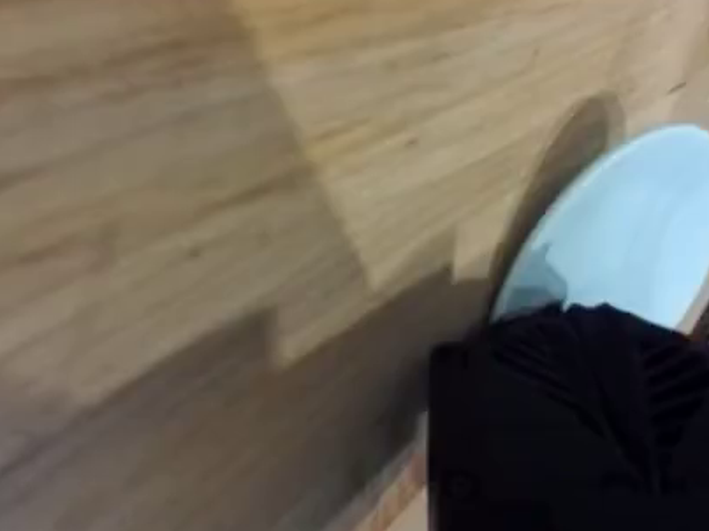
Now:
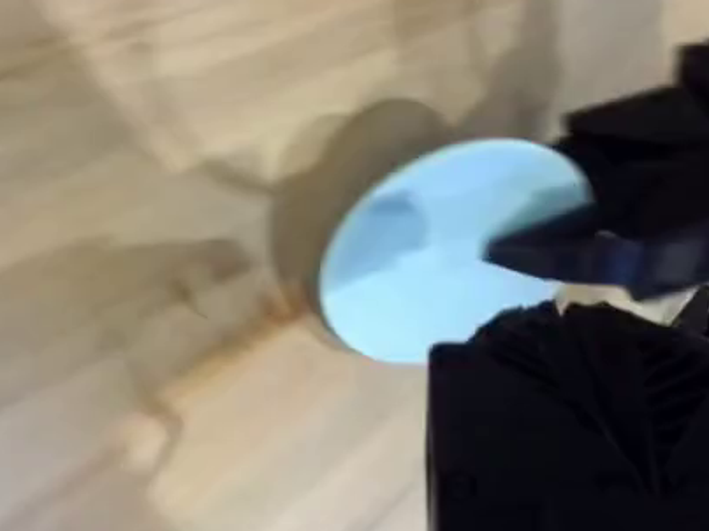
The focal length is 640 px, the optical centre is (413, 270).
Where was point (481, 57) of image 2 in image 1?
hidden
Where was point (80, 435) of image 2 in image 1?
out of view
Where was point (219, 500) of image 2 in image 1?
out of view
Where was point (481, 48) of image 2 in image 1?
hidden
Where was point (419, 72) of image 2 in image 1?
hidden
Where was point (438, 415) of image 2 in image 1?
on the gripper
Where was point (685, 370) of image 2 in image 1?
on the gripper
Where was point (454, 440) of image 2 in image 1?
on the gripper
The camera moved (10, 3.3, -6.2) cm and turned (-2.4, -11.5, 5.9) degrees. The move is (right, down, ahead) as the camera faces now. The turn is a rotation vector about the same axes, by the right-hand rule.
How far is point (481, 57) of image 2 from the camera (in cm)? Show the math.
In image 1: hidden, so can't triangulate
Depth by eye ~ 29.4 cm
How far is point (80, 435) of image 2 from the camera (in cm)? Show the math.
In image 1: out of view, so can't triangulate
Depth by eye ~ 20.7 cm
